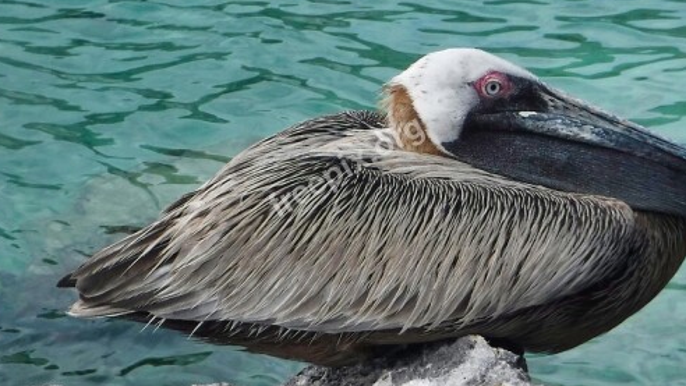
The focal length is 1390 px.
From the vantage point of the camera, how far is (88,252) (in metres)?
6.24

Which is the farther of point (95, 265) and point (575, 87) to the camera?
point (575, 87)

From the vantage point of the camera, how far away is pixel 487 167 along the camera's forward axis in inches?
163

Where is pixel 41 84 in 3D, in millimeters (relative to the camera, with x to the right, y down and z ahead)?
(-1702, -613, 7911)

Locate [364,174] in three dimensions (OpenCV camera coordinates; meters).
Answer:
(0.06, -0.05, 3.78)

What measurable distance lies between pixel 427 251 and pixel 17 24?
5568 mm

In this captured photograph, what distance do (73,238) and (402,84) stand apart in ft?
8.86

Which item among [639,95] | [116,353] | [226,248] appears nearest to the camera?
[226,248]

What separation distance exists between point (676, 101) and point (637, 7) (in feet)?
4.38

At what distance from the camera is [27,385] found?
17.6ft

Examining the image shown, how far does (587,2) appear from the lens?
8.57 meters

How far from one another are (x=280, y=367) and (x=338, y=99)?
7.45 ft

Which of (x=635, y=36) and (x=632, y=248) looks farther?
(x=635, y=36)

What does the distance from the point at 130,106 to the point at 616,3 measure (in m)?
3.07

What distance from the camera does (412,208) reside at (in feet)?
12.1

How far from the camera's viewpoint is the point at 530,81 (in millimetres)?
4190

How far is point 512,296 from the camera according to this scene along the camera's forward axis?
368 cm

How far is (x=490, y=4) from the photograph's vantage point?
858cm

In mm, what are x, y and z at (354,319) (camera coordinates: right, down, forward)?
(31, 332, 3637)

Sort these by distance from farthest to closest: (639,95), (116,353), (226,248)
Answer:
(639,95) → (116,353) → (226,248)

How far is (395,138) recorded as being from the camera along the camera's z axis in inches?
164

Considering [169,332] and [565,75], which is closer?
[169,332]

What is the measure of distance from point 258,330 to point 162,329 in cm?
198
